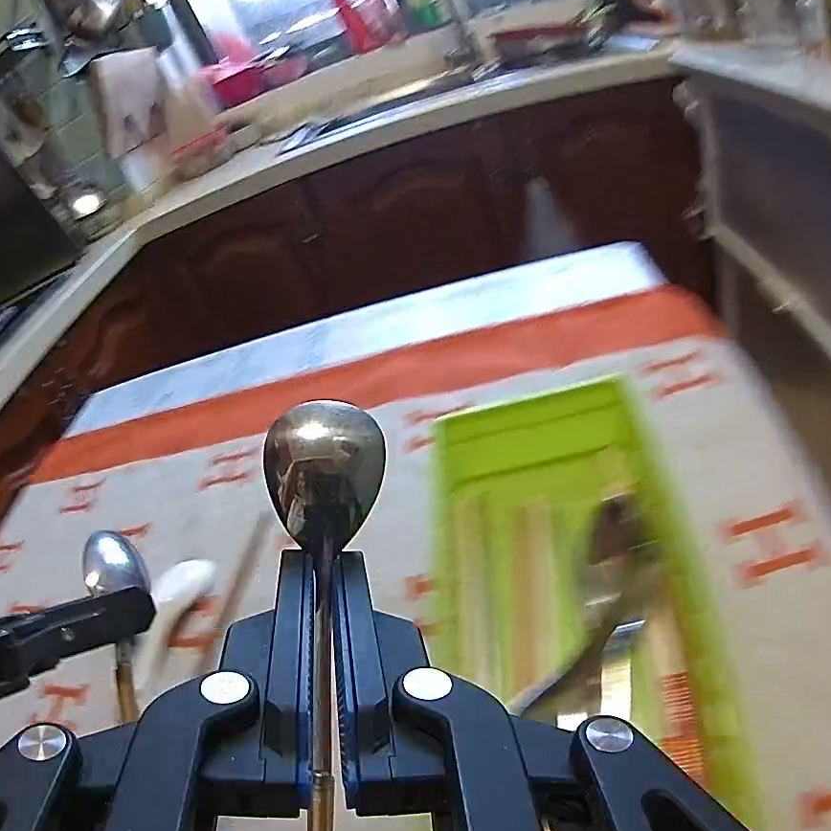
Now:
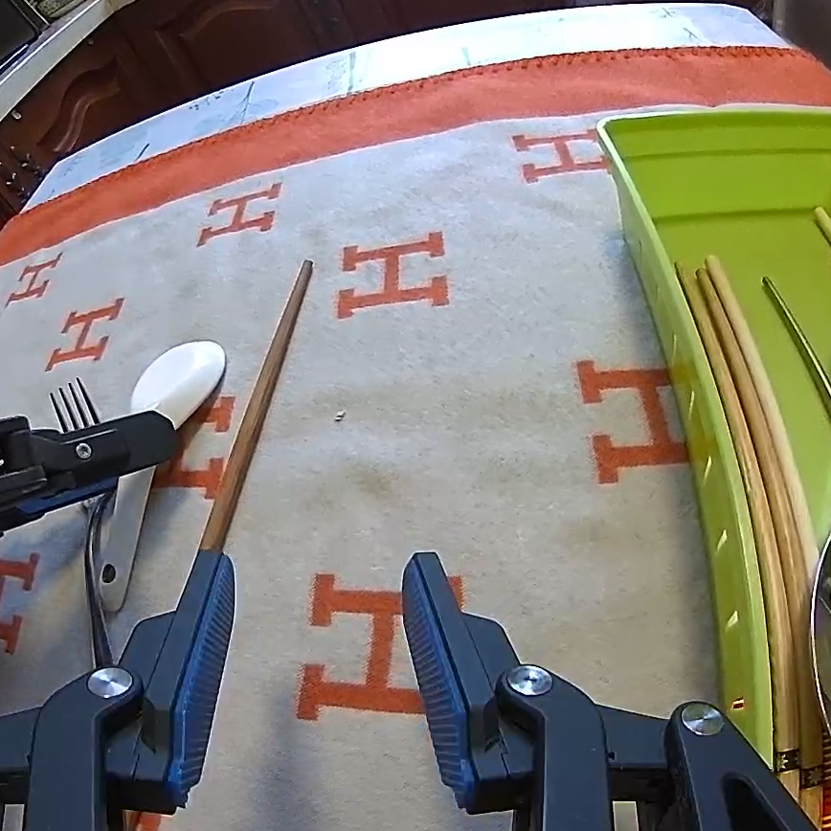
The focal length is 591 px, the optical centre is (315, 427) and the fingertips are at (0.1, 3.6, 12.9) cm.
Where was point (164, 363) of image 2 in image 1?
[175, 571]
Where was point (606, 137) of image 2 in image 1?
[438, 431]
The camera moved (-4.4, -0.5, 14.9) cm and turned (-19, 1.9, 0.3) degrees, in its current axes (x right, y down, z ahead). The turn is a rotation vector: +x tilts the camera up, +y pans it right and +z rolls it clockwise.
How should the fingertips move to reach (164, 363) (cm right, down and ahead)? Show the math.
Match in image 1: (175, 571)
Lens distortion: too large to triangulate
Estimated depth ≈ 24.9 cm
Right of the camera ≈ -6.5 cm
Down from the camera ≈ -2.8 cm
Offset = (right, down, depth) − fingertips = (-6.5, -2.8, 24.9) − (0.1, 3.6, 12.9) = (-6.6, -6.4, 12.0) cm
Between the fingers? no
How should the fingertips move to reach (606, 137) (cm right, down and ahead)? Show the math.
Match in image 1: (438, 431)
Lens distortion: too large to triangulate
Estimated depth ≈ 16.8 cm
Right of the camera ≈ 10.1 cm
Down from the camera ≈ -10.0 cm
Offset = (right, down, depth) − fingertips = (10.1, -10.0, 16.8) − (0.1, 3.6, 12.9) = (10.0, -13.6, 3.9) cm
Between the fingers? no
